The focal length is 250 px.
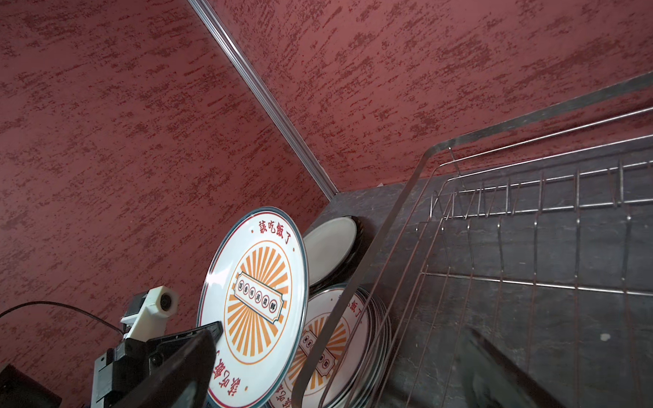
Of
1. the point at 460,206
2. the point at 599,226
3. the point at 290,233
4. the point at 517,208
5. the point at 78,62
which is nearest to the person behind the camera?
the point at 290,233

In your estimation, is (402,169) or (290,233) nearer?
(290,233)

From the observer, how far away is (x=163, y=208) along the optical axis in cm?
63.5

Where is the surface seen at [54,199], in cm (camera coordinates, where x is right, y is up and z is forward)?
(-56.3, 0.8, 52.7)

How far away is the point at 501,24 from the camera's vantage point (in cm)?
35.1

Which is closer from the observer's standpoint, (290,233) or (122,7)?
(290,233)

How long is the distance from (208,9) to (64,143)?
480mm

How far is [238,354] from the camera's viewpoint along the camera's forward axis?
248mm

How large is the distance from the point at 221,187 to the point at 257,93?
0.30 m

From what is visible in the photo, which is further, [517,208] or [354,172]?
[354,172]

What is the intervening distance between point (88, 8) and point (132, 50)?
10.2 cm

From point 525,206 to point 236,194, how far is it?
678 mm

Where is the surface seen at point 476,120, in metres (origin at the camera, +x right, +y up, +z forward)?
(0.284, 0.147, 0.460)

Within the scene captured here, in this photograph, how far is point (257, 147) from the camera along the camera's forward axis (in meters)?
0.79

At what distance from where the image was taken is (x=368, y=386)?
271 millimetres

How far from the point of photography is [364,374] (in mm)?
281

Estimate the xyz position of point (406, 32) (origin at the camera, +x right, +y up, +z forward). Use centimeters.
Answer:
(14.2, 28.4, 43.3)

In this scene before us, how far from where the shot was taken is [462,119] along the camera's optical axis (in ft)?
1.55

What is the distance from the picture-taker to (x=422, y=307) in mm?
337

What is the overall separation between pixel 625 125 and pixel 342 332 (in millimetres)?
490

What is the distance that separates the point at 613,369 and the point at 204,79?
2.936ft

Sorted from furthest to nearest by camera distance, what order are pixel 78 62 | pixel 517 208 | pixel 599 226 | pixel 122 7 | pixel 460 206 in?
pixel 122 7, pixel 78 62, pixel 460 206, pixel 517 208, pixel 599 226

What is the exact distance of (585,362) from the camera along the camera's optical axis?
0.20m
